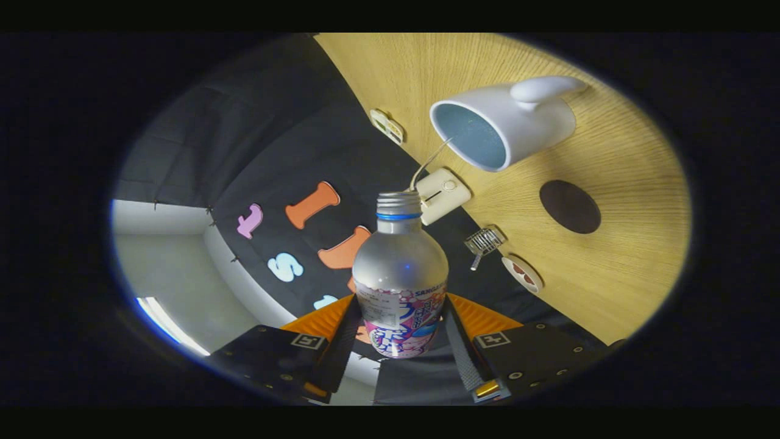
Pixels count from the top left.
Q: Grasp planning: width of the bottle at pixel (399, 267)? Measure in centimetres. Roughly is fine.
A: The bottle at pixel (399, 267) measures 6 cm across.
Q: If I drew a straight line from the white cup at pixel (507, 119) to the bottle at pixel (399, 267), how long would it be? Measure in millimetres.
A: The direct distance between the white cup at pixel (507, 119) and the bottle at pixel (399, 267) works out to 106 mm.
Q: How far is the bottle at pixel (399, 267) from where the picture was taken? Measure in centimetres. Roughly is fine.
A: The distance from the camera to the bottle at pixel (399, 267) is 10 cm.
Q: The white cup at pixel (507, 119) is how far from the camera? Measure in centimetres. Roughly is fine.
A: The white cup at pixel (507, 119) appears at a camera distance of 7 cm.
